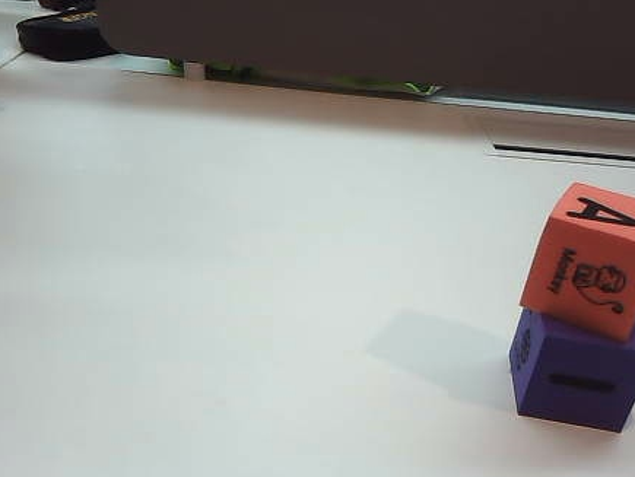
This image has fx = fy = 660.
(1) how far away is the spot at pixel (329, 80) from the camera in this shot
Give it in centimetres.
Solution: 77 centimeters
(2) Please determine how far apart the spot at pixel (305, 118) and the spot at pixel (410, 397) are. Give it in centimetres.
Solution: 41 centimeters
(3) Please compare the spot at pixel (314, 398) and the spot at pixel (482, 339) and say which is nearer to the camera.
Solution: the spot at pixel (314, 398)
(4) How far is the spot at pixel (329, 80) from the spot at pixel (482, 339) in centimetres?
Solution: 46 centimeters
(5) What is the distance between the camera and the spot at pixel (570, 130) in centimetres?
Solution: 73 centimeters
